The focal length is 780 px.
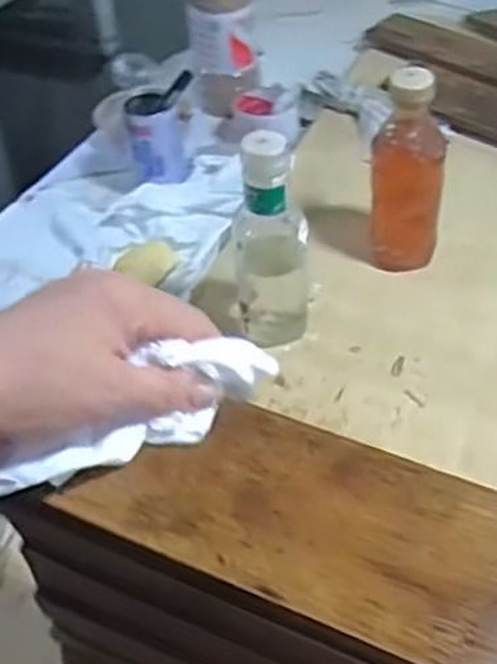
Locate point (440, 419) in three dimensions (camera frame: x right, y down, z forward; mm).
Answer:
(166, 76, 664)

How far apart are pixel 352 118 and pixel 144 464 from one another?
748mm

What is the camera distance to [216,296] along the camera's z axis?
785 mm

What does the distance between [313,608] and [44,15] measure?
1.473m

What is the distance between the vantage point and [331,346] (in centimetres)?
73.8

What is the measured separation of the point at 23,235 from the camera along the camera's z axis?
2.975 ft

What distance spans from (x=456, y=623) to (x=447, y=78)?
893 millimetres

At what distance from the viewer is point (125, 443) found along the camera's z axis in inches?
13.91

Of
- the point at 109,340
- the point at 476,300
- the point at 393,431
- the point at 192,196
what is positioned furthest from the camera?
the point at 192,196

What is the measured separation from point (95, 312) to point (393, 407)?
0.406 m

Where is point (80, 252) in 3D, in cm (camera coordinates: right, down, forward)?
(-18.3, -8.7, 87.2)

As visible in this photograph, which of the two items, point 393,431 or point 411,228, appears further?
point 411,228

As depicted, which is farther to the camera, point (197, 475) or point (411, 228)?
point (411, 228)

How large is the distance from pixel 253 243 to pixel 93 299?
35.9cm

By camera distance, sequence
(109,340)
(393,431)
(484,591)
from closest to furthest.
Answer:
(484,591), (109,340), (393,431)

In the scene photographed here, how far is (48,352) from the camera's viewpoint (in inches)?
12.39

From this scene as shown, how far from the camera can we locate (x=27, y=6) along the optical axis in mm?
1467

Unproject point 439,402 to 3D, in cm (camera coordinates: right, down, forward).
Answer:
(16.8, 6.2, 67.8)

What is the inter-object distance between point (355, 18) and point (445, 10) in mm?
149

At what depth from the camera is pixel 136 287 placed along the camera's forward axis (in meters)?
0.355

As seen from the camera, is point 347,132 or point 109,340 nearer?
point 109,340

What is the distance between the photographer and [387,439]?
0.657 metres

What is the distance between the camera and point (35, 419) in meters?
0.321
